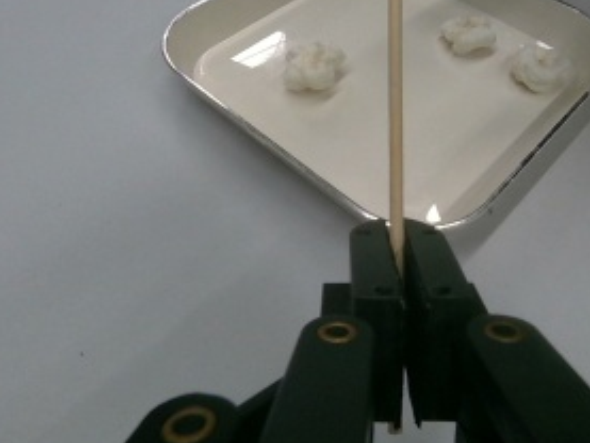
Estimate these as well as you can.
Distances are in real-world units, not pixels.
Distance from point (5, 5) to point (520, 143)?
They're about 25.1 cm apart.
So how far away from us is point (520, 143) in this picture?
That's 17.7 cm.
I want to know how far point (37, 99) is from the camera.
About 20.6 cm from the camera.
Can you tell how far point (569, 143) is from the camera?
It's about 17.9 cm away.
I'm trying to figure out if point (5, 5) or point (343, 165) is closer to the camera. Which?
Point (343, 165) is closer to the camera.
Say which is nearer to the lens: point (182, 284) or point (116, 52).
point (182, 284)
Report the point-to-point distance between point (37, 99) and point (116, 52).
Approximately 4.0 cm.
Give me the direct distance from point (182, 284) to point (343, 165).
7.2 cm
